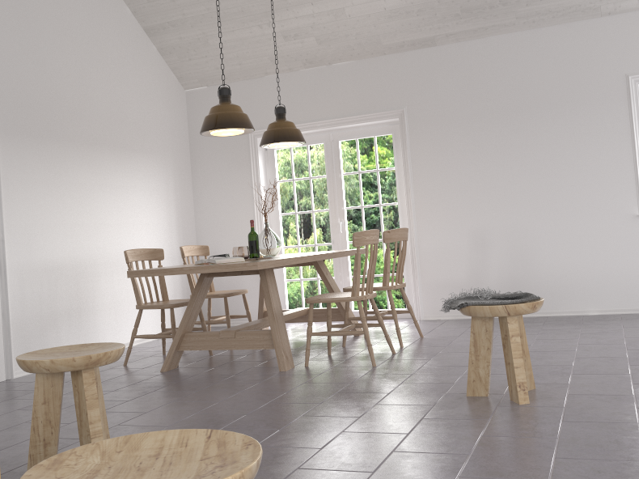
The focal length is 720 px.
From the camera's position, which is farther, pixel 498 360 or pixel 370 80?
pixel 370 80

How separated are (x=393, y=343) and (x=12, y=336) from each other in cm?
291

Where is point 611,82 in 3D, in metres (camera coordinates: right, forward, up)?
(2.58, 6.35, 1.39)

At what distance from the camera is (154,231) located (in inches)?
284

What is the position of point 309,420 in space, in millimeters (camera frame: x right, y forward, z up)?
(-49, 3461, -864)

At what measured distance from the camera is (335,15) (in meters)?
6.77

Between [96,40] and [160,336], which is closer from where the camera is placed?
[160,336]

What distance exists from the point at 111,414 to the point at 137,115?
3912 mm

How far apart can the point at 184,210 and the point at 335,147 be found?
5.82ft

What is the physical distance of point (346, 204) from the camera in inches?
296

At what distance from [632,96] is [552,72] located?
2.33 feet

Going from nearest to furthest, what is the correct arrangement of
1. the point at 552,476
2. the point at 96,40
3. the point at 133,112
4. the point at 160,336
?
the point at 552,476, the point at 160,336, the point at 96,40, the point at 133,112

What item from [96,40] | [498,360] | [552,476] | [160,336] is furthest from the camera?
[96,40]

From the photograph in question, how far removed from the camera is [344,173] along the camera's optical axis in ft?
24.6

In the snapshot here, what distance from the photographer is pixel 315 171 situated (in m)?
7.63

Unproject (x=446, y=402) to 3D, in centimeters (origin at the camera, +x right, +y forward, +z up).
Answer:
(63, 361, -81)

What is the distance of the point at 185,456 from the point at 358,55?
6209mm

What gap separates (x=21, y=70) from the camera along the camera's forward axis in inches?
223

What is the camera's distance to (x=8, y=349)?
5377 mm

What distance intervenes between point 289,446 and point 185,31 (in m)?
5.26

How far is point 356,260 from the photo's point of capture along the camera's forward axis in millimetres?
4832

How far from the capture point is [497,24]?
658cm
